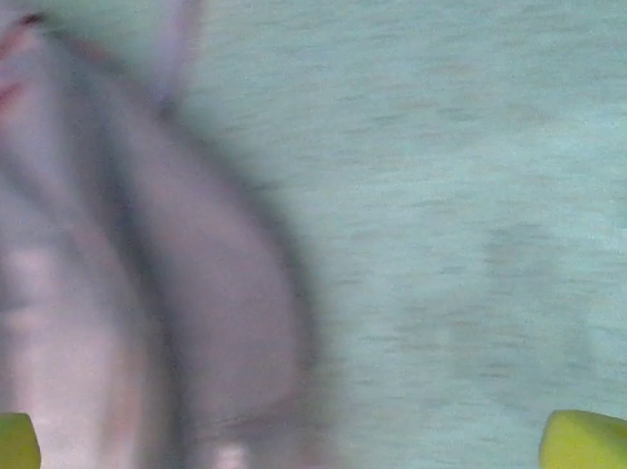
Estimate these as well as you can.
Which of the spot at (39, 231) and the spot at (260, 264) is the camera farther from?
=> the spot at (260, 264)
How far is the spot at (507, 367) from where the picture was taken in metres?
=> 0.227 m
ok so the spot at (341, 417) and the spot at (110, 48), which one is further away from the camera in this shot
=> the spot at (110, 48)
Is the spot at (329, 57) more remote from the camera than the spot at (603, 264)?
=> yes
